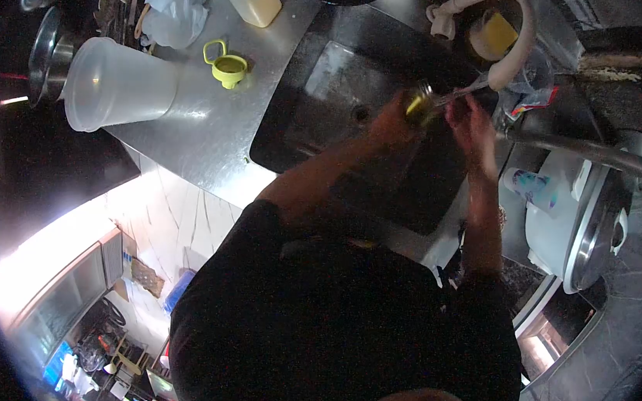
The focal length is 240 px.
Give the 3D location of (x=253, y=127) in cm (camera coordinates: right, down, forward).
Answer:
(-13.8, -14.4, 45.0)

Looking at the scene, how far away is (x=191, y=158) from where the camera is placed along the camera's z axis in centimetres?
47.6

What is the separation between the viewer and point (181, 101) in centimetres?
42.8

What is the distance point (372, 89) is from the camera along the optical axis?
0.744 meters

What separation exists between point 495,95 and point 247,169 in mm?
593

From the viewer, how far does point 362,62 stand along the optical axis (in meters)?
0.713

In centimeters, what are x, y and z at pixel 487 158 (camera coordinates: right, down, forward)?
(26.1, -6.1, 30.3)

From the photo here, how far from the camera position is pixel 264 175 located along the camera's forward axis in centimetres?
48.2

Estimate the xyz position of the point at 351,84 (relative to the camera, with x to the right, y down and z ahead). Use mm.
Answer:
(102, -391, 734)

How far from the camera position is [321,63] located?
2.304ft

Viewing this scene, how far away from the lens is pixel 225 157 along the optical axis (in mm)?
472

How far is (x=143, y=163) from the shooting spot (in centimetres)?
136.1

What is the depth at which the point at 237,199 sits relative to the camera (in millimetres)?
504
